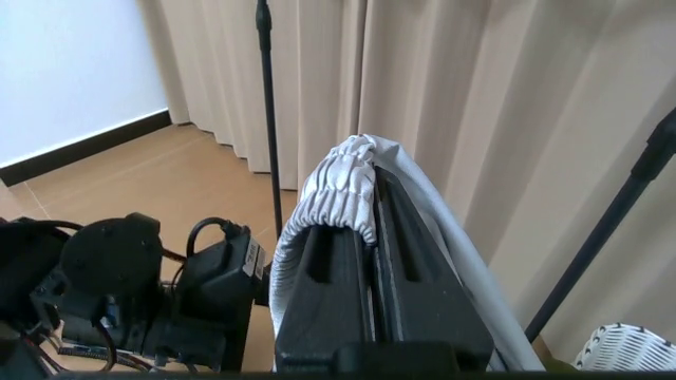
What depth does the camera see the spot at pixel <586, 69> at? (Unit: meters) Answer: about 0.620 meters
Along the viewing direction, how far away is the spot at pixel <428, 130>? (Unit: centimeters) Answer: about 85.4 centimeters
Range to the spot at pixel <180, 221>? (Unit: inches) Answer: about 52.3 inches
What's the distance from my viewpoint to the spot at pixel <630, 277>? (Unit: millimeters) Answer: about 797 millimeters
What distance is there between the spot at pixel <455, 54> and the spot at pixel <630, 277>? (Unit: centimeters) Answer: about 66.2 centimeters
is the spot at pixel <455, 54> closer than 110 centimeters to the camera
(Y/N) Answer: Y
